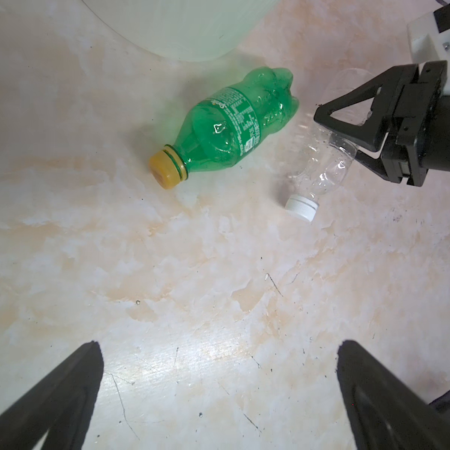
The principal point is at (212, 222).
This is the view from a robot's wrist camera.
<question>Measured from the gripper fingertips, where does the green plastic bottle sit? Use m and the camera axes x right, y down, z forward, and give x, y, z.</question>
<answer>(0.028, -0.135, 0.124)</answer>
